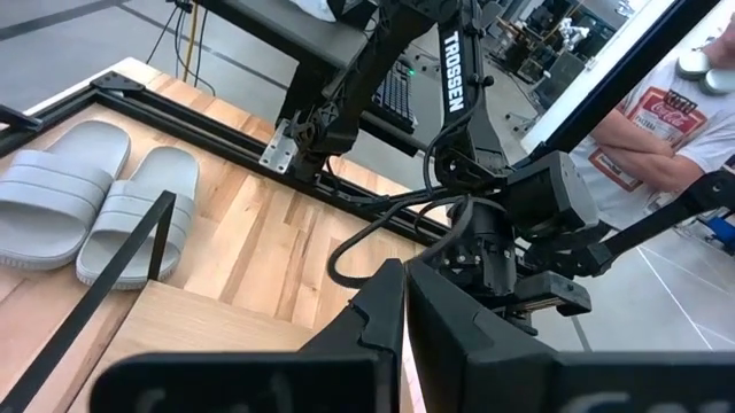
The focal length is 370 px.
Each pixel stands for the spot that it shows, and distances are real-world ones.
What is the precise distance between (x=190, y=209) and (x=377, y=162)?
6.405 ft

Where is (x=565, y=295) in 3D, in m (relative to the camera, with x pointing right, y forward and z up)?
(0.151, 0.286, -0.066)

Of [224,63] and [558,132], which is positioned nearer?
[558,132]

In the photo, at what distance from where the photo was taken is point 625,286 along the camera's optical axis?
3.119m

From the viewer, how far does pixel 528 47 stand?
4854 mm

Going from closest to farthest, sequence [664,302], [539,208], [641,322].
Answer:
[539,208] → [641,322] → [664,302]

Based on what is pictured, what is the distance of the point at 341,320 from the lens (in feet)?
0.224

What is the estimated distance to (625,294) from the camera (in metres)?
3.016

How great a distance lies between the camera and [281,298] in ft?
1.721

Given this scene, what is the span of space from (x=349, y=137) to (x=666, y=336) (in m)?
3.368

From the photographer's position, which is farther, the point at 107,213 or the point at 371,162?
the point at 371,162

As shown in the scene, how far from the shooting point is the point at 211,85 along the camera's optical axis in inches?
88.81

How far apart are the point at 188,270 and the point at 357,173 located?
0.445 metres

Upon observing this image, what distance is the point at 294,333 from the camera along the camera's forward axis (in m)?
0.441

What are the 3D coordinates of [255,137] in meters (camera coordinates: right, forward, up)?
(-0.234, 0.754, 0.148)

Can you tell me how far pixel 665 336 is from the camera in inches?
110.88

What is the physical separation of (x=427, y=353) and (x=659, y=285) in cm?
437.4
